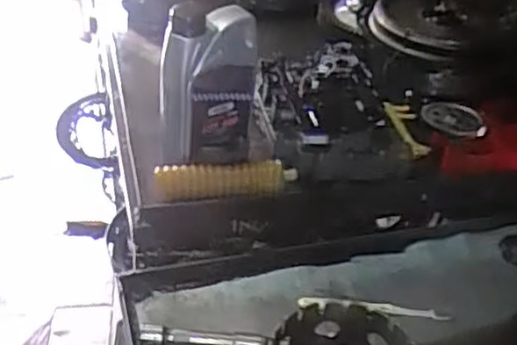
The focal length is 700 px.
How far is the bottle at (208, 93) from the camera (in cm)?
100.3
